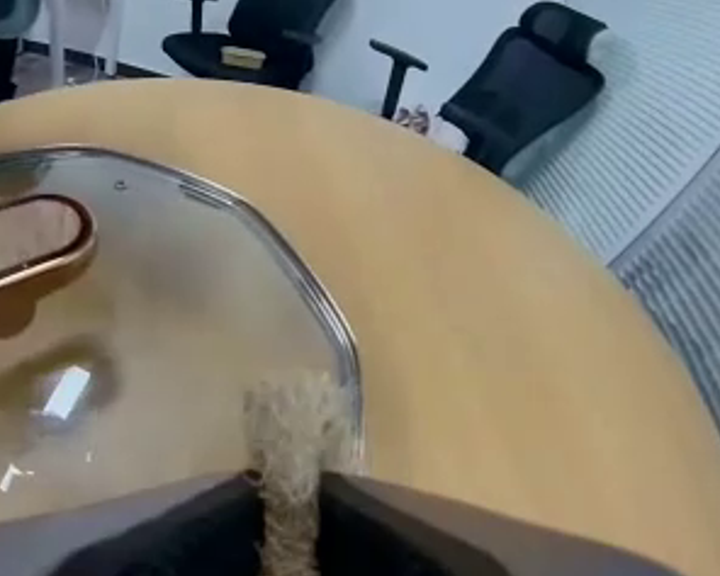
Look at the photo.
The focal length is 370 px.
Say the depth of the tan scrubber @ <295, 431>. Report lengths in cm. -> 10.5
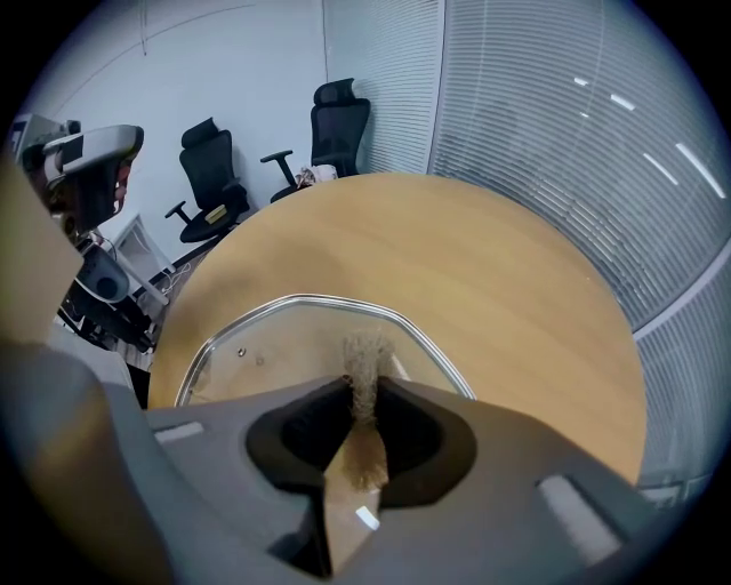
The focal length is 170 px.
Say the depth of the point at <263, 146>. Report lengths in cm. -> 113.5
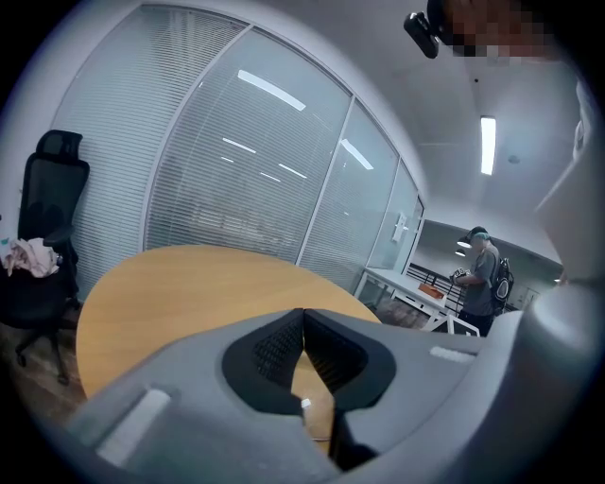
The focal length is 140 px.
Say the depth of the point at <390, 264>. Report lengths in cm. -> 232.1
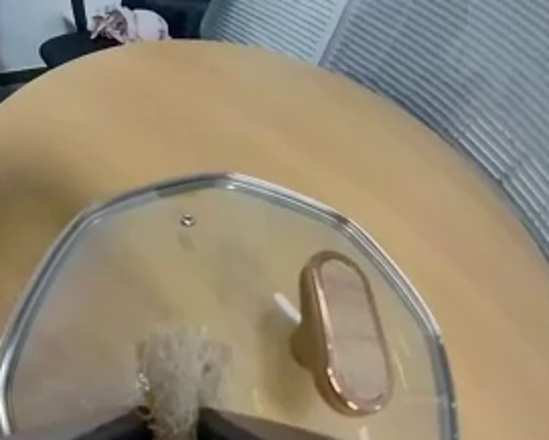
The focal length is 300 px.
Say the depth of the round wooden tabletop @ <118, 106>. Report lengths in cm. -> 28.6
